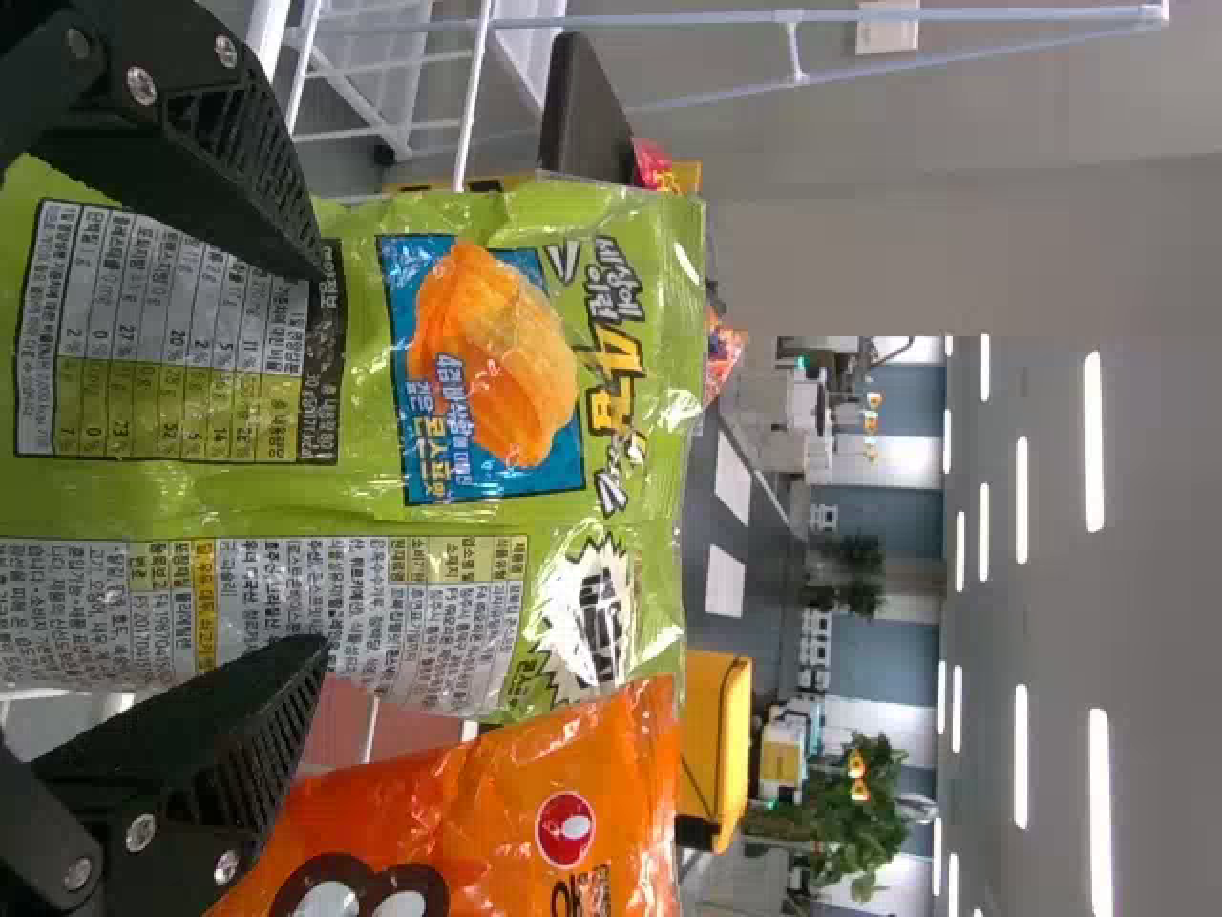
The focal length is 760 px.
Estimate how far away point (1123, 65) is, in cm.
128.9
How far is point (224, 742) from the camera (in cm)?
11.2
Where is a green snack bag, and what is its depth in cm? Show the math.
Location: (413, 457)
Edge pixels: (335, 668), (354, 210)
Span in pixels = sqrt((354 - 335)^2 + (668 - 210)^2) = 458 px
Actual span ≈ 11.0 cm
Depth = focal length * actual span / span in pixels = 760 * 11.0 / 458 = 18.3 cm
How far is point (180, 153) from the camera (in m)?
0.11
